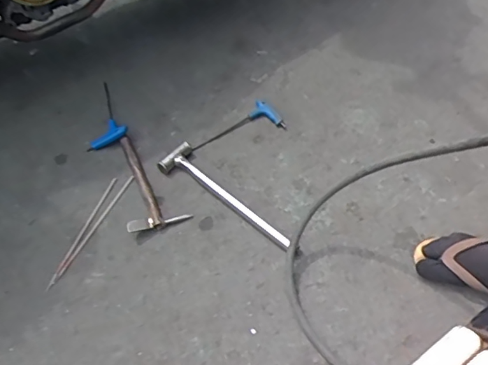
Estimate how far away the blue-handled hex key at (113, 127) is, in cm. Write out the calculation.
Edge pixels: (105, 82), (89, 151)
True size ≈ 15.3 cm
Apparent size = √((105 − 89)² + (151 − 82)²) = 71 px
Focal length ≈ 470 px
Depth = focal length × true size ÷ apparent size = 470 × 15.3 ÷ 71 = 101.3 cm
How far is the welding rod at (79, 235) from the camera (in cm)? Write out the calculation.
Edge pixels: (116, 178), (47, 289)
True size ≈ 24.0 cm
Apparent size = √((116 − 47)² + (289 − 178)²) = 131 px
Depth = focal length × true size ÷ apparent size = 470 × 24.0 ÷ 131 = 86.1 cm
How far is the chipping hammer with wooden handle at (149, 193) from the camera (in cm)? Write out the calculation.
Edge pixels: (120, 139), (186, 220)
True size ≈ 20.2 cm
Apparent size = √((186 − 120)² + (220 − 139)²) = 104 px
Depth = focal length × true size ÷ apparent size = 470 × 20.2 ÷ 104 = 91.3 cm
